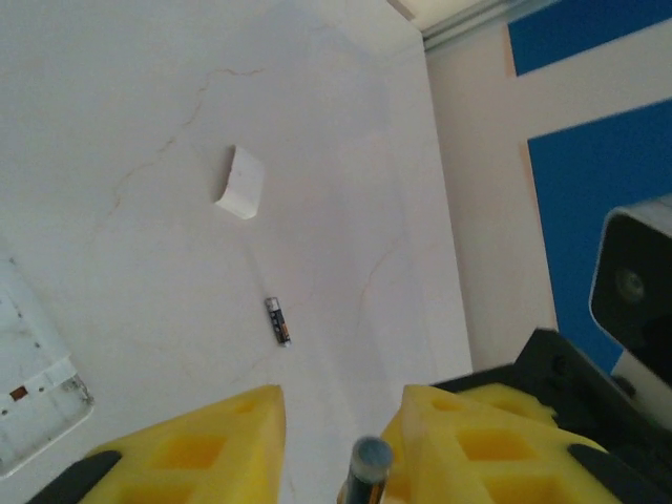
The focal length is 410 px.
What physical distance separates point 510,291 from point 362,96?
1.392 ft

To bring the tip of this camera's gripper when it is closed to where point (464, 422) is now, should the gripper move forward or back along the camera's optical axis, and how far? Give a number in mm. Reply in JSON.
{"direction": "back", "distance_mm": 22}

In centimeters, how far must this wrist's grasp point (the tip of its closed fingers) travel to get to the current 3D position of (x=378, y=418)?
38.5

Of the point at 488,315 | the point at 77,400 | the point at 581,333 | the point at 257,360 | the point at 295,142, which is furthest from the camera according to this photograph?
the point at 488,315

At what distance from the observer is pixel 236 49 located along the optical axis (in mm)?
362

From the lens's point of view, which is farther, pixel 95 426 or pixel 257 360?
pixel 257 360

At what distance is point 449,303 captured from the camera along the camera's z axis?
647 mm

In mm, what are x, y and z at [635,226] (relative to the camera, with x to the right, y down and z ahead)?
(81, -7, 111)

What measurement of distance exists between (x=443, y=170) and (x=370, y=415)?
50.8 centimetres

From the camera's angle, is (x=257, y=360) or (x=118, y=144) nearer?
(x=118, y=144)

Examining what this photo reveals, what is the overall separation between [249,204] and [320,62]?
0.223 meters

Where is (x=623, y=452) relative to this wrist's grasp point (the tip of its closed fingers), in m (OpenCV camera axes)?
(0.079, 0.021, 0.021)

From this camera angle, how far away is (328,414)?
0.385 meters

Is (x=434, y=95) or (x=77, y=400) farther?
(x=434, y=95)

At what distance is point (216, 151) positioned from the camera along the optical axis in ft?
1.077

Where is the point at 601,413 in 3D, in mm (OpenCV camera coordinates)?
(83, 51, 128)

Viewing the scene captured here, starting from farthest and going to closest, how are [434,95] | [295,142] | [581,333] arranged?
1. [434,95]
2. [581,333]
3. [295,142]

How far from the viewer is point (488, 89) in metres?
0.737

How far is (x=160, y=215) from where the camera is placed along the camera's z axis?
281 mm

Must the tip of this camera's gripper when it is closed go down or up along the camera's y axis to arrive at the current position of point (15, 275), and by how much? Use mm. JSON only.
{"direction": "up", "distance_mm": 23}

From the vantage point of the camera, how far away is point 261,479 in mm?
66

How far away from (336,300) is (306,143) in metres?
0.163

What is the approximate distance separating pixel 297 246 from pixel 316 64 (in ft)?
0.704

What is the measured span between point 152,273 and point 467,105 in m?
0.673

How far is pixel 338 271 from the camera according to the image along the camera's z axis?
43.1cm

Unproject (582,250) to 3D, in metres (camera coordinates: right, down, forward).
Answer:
(0.392, -0.002, 0.653)

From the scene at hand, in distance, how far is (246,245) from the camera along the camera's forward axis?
33.7 centimetres
